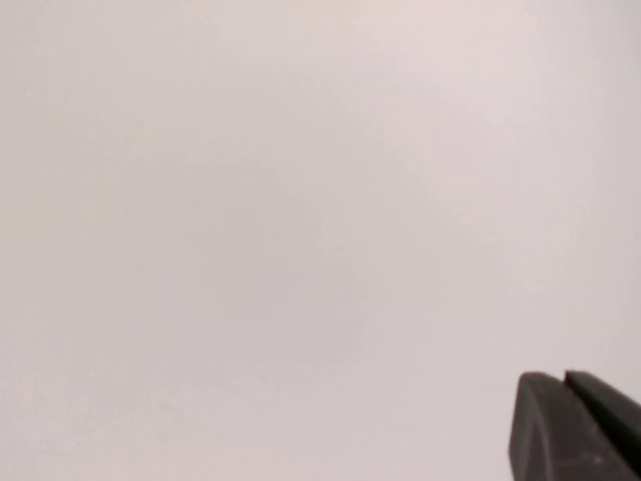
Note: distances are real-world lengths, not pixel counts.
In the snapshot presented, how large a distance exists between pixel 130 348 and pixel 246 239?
0.12 meters

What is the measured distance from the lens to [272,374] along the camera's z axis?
1.473ft

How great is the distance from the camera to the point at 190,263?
0.44m

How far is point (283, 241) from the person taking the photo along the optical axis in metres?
0.44

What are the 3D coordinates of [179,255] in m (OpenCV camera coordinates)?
(-0.096, 0.005, 0.438)

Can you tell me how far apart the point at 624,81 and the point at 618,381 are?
0.23 meters

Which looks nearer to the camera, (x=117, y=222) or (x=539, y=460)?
(x=539, y=460)

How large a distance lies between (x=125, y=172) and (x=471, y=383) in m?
0.30

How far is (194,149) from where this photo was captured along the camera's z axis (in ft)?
1.41

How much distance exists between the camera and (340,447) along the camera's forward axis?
45.5 cm

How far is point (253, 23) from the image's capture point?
0.42 metres

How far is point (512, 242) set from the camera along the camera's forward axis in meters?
0.45

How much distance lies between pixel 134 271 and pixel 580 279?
32.8cm

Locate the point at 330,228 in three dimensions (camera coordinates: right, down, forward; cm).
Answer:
(1.3, -1.4, 44.0)

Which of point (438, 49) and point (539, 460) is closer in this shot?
point (539, 460)

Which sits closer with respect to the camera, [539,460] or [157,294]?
[539,460]

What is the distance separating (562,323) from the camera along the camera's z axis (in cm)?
45.6

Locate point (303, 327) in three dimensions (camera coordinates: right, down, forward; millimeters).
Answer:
(-6, 59, 447)

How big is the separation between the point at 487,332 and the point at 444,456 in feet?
0.33

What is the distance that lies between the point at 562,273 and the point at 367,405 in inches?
6.92

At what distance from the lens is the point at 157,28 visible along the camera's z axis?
0.42 meters
